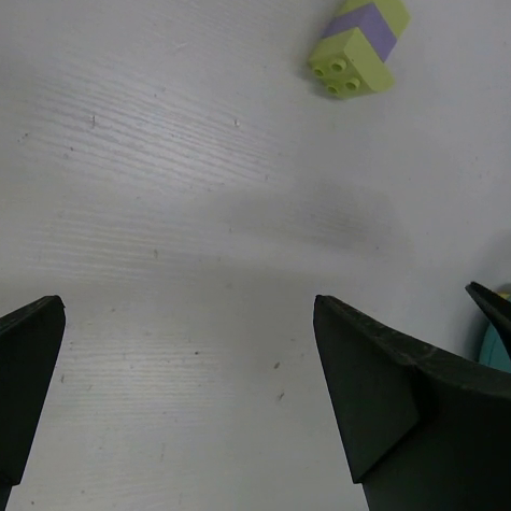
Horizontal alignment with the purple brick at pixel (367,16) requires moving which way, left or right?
That's right.
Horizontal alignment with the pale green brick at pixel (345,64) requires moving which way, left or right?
That's right.
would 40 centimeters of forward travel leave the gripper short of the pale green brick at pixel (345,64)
no
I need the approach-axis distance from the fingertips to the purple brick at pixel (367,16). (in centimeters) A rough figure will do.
Estimated 19 centimeters.
